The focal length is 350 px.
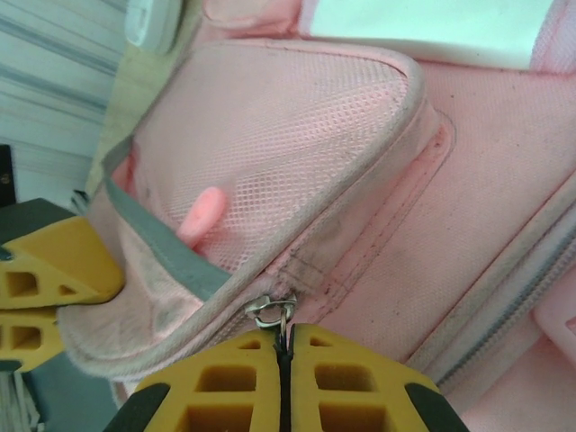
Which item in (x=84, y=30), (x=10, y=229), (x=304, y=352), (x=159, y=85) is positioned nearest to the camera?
(x=304, y=352)

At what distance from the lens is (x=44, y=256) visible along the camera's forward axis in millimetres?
124

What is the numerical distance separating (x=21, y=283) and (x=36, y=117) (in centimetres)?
64.8

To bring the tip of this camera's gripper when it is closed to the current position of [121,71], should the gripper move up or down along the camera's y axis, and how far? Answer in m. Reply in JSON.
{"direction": "up", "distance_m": 0.286}

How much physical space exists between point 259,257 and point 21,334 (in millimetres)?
100

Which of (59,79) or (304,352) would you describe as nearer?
(304,352)

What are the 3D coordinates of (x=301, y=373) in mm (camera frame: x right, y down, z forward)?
(2, 30, 67)

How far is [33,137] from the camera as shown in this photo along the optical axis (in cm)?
63.3

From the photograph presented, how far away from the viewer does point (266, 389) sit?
6.2 cm

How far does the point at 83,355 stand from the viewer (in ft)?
0.365

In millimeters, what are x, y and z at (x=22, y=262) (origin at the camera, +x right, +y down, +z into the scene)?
(-94, 17, 122)

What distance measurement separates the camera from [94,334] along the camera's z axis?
0.118 metres

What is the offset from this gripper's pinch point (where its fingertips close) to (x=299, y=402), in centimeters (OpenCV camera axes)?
(0.1, -0.4, -3.5)

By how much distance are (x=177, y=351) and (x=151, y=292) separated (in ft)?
0.122

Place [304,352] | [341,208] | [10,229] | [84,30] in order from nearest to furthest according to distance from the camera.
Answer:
[304,352]
[341,208]
[10,229]
[84,30]

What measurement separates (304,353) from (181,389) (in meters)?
0.026

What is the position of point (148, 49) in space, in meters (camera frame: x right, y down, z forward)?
(-0.191, -0.224, 0.473)

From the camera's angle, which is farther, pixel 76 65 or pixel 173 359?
pixel 76 65

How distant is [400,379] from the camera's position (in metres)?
0.065

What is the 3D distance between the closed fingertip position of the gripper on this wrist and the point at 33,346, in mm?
99

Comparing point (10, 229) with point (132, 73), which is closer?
point (10, 229)

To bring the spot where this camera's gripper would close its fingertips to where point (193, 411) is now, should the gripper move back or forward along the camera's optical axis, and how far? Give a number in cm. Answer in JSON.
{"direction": "back", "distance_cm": 3.5}

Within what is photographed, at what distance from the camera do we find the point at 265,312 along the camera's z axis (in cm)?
9.2

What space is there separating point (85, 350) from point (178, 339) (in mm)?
44

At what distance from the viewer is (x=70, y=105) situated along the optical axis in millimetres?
652

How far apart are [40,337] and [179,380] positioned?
9.7 centimetres

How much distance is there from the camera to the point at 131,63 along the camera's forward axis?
1.908 feet
